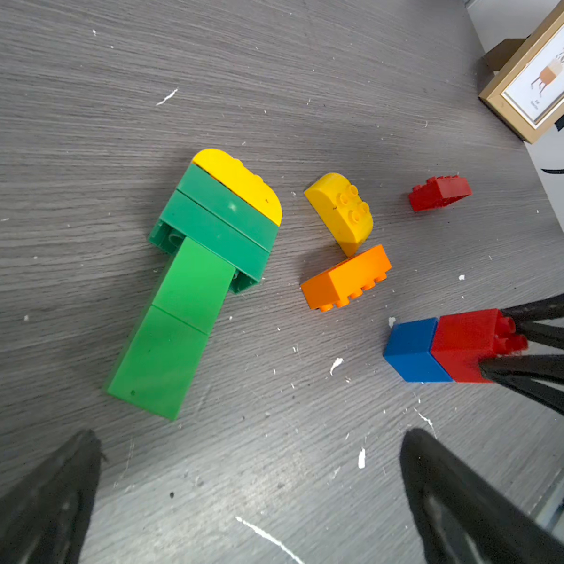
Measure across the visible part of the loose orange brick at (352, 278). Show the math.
Actual size ≈ 6.7 cm
Endpoints: (307, 302), (389, 260)
Size in the image = √((389 - 307)² + (302 - 260)²) = 92 px
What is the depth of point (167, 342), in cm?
14.1
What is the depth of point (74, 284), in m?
0.16
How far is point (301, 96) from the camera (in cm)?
29.0
